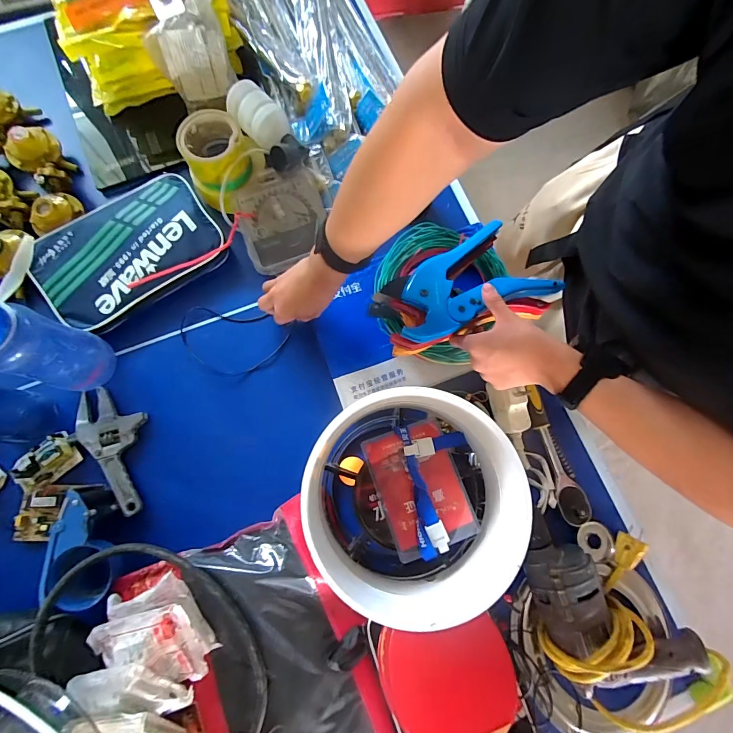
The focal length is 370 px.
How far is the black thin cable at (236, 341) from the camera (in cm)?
59.0
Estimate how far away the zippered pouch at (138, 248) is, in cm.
59.6
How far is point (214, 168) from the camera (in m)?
0.55
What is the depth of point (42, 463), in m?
0.53
